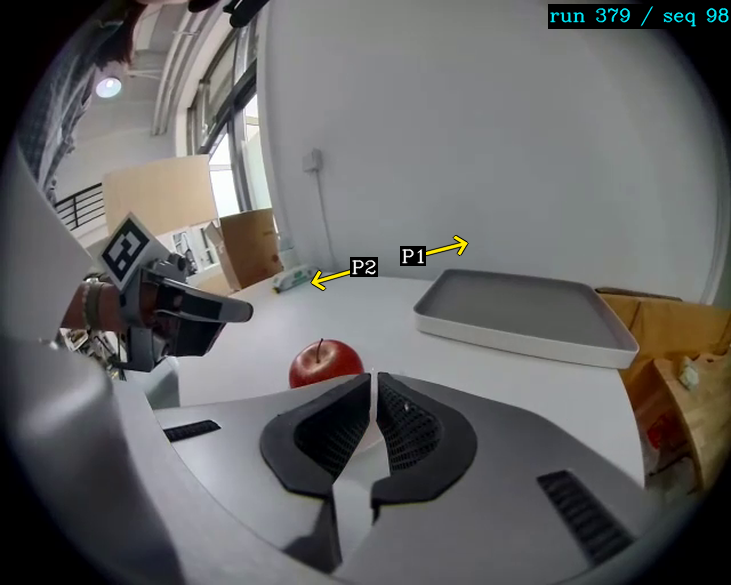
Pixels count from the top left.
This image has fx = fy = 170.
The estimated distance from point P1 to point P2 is 55.7 cm.
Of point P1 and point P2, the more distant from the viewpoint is point P2.
